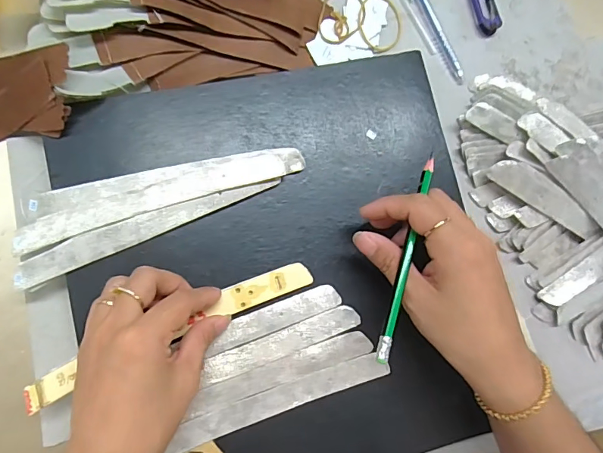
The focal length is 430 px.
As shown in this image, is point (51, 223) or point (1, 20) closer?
point (51, 223)

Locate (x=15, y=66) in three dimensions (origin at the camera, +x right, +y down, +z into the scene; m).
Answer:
(-0.194, -0.108, 0.279)

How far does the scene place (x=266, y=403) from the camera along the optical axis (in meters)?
0.300

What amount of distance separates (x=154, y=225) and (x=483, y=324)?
0.225 meters

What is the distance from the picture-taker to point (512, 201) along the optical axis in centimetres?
36.6

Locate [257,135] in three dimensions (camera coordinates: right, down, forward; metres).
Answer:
(-0.034, -0.069, 0.325)

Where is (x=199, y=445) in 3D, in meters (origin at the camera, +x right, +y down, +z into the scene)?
(-0.072, 0.154, 0.290)

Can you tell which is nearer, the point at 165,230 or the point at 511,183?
the point at 165,230

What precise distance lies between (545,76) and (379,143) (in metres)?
0.178

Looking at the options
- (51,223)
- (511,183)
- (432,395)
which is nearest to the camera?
(51,223)

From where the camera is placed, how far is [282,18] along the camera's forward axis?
1.129 ft

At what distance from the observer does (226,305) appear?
29.9 centimetres

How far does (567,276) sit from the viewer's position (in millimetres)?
367

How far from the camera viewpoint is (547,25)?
1.337 feet

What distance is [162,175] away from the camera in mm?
305

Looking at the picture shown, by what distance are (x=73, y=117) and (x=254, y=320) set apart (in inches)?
7.70

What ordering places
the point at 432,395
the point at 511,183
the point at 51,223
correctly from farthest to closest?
1. the point at 511,183
2. the point at 432,395
3. the point at 51,223

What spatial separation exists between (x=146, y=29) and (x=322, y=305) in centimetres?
24.0

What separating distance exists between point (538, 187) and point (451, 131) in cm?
8.2

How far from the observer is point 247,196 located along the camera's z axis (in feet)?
1.027

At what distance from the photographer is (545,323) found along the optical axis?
37.0 cm

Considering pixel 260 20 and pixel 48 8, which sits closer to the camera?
pixel 48 8

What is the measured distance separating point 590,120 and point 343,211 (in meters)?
0.248
